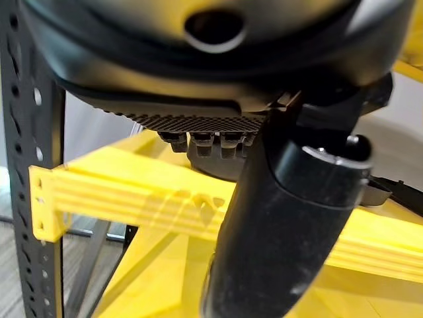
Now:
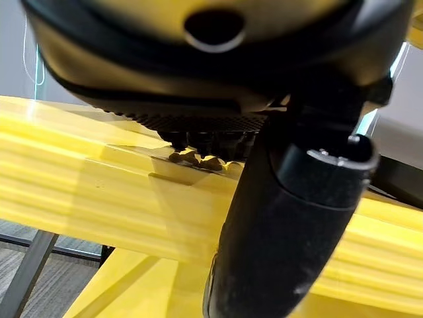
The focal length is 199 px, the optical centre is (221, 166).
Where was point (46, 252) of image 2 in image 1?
[101, 233]
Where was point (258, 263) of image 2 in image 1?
on the gripper
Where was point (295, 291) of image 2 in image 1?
on the gripper
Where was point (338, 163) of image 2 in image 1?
on the gripper
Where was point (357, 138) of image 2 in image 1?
on the gripper
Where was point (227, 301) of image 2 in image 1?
on the gripper
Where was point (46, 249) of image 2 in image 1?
[101, 231]
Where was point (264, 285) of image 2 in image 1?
on the gripper
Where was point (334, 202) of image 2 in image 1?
on the gripper
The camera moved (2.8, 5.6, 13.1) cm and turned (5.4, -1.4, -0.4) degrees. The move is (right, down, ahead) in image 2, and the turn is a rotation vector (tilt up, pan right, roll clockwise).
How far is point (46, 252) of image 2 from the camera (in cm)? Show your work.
Match in image 1: (101, 233)
Lens distortion: small
With the camera's turn undone = (101, 233) rotated by (-5.4, 1.4, 0.4) degrees = (103, 253)
Shift in x = 103 - 46 = 57 px
Pixels from centre = 103 - 221 = -118 px
Depth = (focal length * move right - pixels from centre * move ahead) / shift = (199 * 2.8 - (-118) * 13.1) / 57 = (557.2 - (-1545.8)) / 57 = 2103 / 57 = 36.9 cm
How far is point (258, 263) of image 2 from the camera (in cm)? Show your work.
Match in image 1: it moves with the camera, so can't triangulate
Depth: about 8.0 cm
